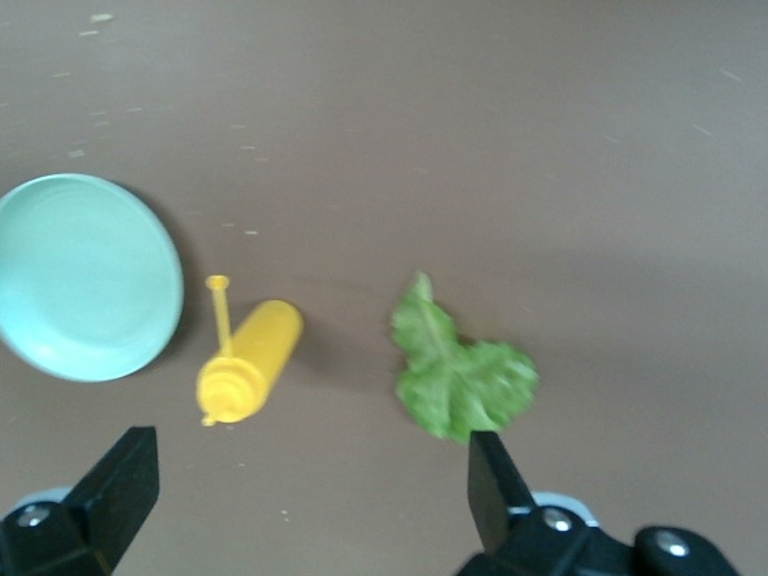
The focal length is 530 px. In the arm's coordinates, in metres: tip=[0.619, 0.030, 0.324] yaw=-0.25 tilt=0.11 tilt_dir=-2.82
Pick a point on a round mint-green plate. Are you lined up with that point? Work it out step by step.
Round mint-green plate: pixel (77, 264)
Spot straight below the gripper: (372, 251)
Offset right in the image ≈ -0.284 m
Offset up in the image ≈ -0.013 m
Image right, in the arm's axes = (cos(yaw), sin(yaw)) = (cos(-0.25), sin(-0.25)) = (0.969, -0.247)
Image up, in the arm's axes = (-sin(yaw), cos(yaw)) = (0.247, 0.969)
Move = offset right × image right + offset up × image up = -0.284 × (0.969, -0.247) + (-0.013) × (0.247, 0.969) = (-0.278, 0.058) m
New position = tip + move = (0.619, 0.030) + (-0.278, 0.058) = (0.341, 0.088) m
Length of the move = √((-0.278)² + 0.058²) = 0.284 m
Lined up (within 0.02 m)? 0.284 ≥ 0.02, so no
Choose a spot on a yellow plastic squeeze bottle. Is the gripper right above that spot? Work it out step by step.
Yellow plastic squeeze bottle: pixel (235, 383)
Spot straight below the gripper: (372, 251)
Offset right in the image ≈ -0.085 m
Offset up in the image ≈ -0.064 m
Image right, in the arm's axes = (cos(yaw), sin(yaw)) = (cos(-0.25), sin(-0.25)) = (0.969, -0.247)
Image up, in the arm's axes = (-sin(yaw), cos(yaw)) = (0.247, 0.969)
Move = offset right × image right + offset up × image up = -0.085 × (0.969, -0.247) + (-0.064) × (0.247, 0.969) = (-0.098, -0.041) m
New position = tip + move = (0.619, 0.030) + (-0.098, -0.041) = (0.521, -0.011) m
Length of the move = √((-0.098)² + (-0.041)²) = 0.106 m
Lined up (within 0.02 m)? 0.106 ≥ 0.02, so no
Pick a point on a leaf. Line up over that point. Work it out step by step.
Leaf: pixel (457, 390)
Spot straight below the gripper: (372, 251)
Offset right in the image ≈ 0.078 m
Offset up in the image ≈ -0.129 m
Image right, in the arm's axes = (cos(yaw), sin(yaw)) = (cos(-0.25), sin(-0.25)) = (0.969, -0.247)
Image up, in the arm's axes = (-sin(yaw), cos(yaw)) = (0.247, 0.969)
Move = offset right × image right + offset up × image up = 0.078 × (0.969, -0.247) + (-0.129) × (0.247, 0.969) = (0.044, -0.144) m
New position = tip + move = (0.619, 0.030) + (0.044, -0.144) = (0.663, -0.114) m
Length of the move = √(0.044² + (-0.144)²) = 0.151 m
Already lined up (within 0.02 m)? 0.151 ≥ 0.02, so no
